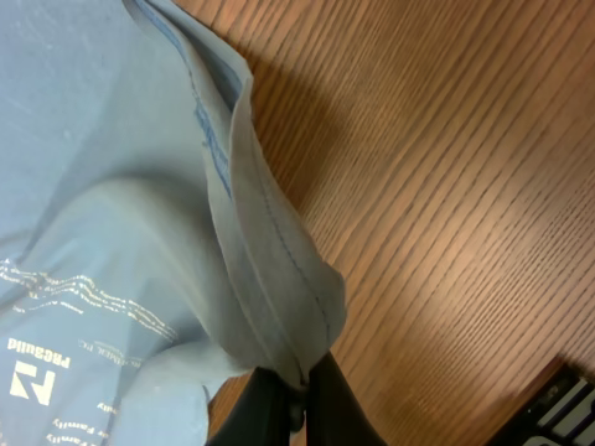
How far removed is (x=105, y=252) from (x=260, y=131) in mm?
154

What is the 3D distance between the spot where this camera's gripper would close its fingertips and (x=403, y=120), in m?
0.21

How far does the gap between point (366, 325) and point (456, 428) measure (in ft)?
0.42

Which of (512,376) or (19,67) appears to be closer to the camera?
(19,67)

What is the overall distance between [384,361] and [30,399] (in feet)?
1.07

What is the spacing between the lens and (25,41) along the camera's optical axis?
26.2 centimetres

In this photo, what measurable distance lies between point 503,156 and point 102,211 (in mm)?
284

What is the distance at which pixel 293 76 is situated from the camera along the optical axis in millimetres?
257

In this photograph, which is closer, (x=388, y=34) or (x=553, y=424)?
(x=388, y=34)

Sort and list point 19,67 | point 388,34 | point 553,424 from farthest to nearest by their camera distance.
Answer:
point 553,424 → point 19,67 → point 388,34

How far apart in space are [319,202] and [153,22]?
0.16 metres

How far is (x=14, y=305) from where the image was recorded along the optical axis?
0.33 metres

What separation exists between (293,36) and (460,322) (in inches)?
9.36

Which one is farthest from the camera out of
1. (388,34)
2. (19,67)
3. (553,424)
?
(553,424)

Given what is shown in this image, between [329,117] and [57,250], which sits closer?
[329,117]

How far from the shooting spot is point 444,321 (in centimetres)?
30.7

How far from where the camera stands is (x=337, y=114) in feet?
0.86

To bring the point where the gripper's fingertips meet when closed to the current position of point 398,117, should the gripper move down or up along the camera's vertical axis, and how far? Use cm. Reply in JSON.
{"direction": "up", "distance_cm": 10.3}

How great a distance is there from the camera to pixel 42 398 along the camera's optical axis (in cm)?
36.8

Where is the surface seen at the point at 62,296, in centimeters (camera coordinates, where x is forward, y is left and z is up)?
(32.7, 19.2, -6.0)

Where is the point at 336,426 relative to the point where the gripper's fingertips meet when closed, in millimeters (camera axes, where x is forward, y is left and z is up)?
(-37, -6, 5)

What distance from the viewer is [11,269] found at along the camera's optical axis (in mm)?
323

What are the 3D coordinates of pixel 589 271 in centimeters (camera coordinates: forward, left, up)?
(28.5, -20.8, -3.5)

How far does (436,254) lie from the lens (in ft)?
0.95

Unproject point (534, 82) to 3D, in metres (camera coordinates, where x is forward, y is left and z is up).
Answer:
(0.247, -0.147, 0.087)

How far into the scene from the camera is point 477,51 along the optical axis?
0.24m

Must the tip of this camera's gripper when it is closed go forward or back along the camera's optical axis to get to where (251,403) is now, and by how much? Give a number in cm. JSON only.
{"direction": "back", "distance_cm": 3.0}
